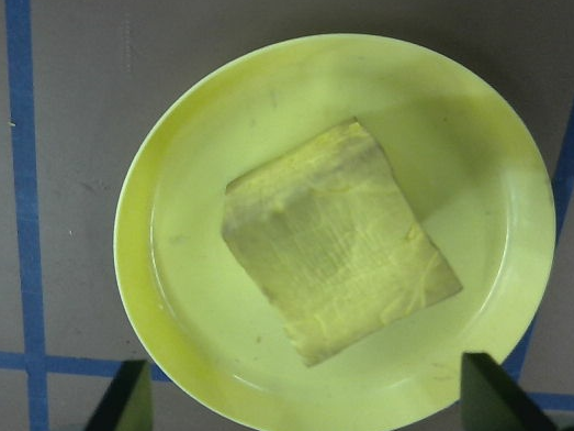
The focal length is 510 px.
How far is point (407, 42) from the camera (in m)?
0.192
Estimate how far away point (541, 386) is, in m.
0.257
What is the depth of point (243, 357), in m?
0.247
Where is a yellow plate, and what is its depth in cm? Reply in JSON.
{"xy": [462, 153], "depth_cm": 21.6}
